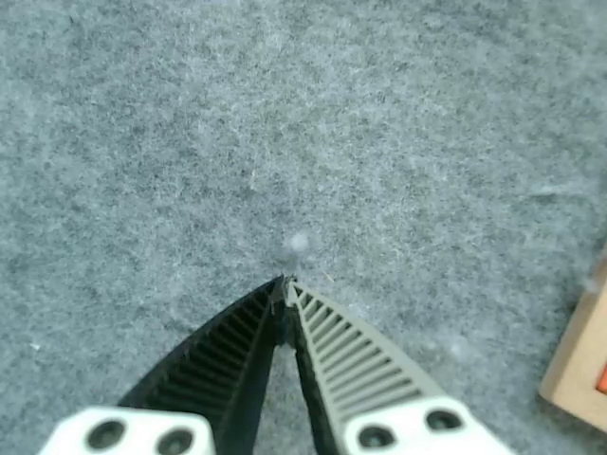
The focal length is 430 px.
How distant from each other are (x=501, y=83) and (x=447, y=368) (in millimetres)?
91

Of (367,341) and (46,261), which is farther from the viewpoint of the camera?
(46,261)

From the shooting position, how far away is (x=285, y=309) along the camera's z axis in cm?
11.9

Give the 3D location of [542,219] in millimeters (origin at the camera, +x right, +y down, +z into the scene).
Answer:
(75, -3, 135)

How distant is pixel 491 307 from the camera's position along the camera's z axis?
0.133m

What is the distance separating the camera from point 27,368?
13.3cm

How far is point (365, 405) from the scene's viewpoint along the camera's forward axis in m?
0.081

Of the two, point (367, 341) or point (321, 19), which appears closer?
point (367, 341)

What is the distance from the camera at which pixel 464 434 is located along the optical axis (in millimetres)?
72

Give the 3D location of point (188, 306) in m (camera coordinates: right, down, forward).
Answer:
(-0.035, 0.024, 0.133)

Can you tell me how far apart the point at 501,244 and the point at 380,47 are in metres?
0.074

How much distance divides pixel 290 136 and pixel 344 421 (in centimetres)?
8.8

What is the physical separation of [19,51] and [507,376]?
18.9cm

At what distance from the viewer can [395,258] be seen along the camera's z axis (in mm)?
135

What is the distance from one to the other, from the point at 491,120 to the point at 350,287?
70 mm

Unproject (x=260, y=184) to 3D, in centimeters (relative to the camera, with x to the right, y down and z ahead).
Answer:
(-1.3, -1.4, 13.6)

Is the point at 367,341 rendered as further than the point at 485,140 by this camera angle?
No

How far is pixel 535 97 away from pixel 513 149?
0.73 inches

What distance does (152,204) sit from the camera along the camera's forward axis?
0.137 meters

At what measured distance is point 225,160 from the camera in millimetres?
138

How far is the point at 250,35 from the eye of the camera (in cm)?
14.1
